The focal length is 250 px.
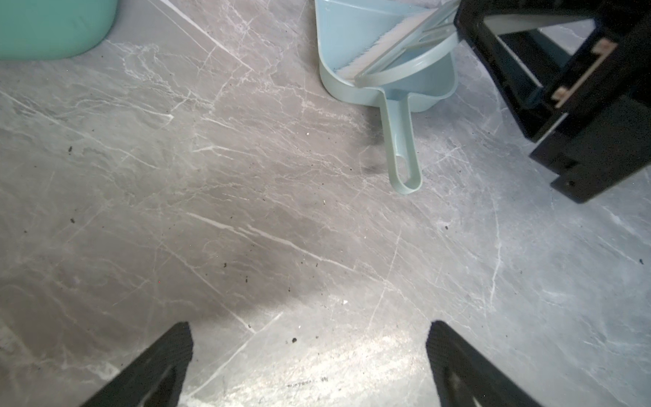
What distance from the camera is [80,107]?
153 mm

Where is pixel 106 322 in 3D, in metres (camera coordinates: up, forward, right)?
(-0.067, 0.142, -0.131)

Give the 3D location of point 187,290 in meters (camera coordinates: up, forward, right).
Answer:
(-0.052, 0.156, -0.090)

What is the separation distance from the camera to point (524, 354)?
21.8 centimetres

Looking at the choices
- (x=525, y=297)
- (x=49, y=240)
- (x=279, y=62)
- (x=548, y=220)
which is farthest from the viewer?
(x=548, y=220)

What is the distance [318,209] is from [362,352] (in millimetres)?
100

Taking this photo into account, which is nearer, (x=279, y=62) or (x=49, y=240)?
(x=49, y=240)

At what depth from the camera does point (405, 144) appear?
189 mm

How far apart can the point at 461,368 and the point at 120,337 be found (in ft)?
0.59

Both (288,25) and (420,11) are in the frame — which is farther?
(420,11)

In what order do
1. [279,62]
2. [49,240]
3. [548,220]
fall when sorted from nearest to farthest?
[49,240] < [279,62] < [548,220]

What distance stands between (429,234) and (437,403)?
0.376 ft

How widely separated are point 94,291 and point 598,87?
27.1 cm

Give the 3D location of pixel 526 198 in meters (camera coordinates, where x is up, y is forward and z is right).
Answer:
(0.005, 0.245, 0.188)

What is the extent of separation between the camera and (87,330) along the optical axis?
0.456 ft

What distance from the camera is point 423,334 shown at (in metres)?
0.20

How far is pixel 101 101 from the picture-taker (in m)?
0.16

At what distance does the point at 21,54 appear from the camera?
0.449ft

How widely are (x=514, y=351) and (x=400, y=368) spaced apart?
0.10 meters

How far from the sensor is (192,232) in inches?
6.37

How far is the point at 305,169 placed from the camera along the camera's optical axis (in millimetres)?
190

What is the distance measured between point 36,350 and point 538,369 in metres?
0.35

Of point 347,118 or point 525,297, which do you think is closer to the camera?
point 347,118
